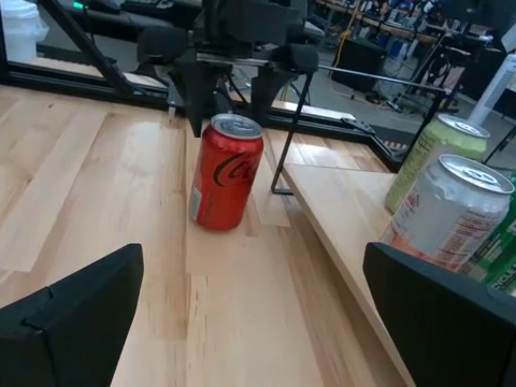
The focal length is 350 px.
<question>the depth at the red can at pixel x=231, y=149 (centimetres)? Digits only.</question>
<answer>34.0</answer>
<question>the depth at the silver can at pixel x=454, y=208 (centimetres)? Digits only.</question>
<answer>25.7</answer>
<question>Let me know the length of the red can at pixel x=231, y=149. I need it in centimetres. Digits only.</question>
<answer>13.0</answer>
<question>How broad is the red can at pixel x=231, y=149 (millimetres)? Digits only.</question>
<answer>62</answer>
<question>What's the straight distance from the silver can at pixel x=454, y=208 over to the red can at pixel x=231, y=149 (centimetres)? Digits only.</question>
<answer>19.3</answer>
